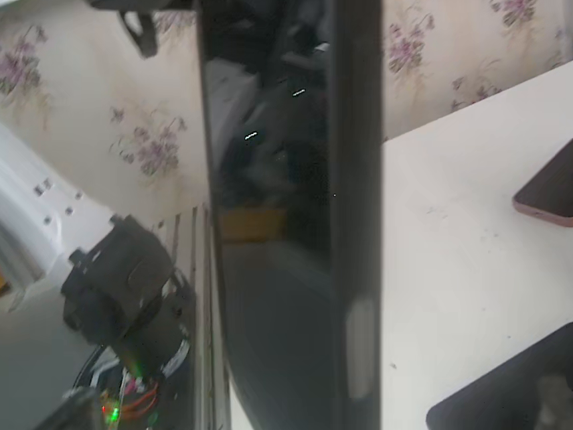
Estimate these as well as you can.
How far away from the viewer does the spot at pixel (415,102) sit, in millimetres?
About 778 millimetres.

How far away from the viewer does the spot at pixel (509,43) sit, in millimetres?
About 757 millimetres.

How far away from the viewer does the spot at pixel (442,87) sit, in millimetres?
About 774 millimetres.

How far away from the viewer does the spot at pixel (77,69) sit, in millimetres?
About 665 millimetres.

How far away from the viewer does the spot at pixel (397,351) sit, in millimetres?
About 410 millimetres.

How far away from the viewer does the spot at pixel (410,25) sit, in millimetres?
About 717 millimetres.

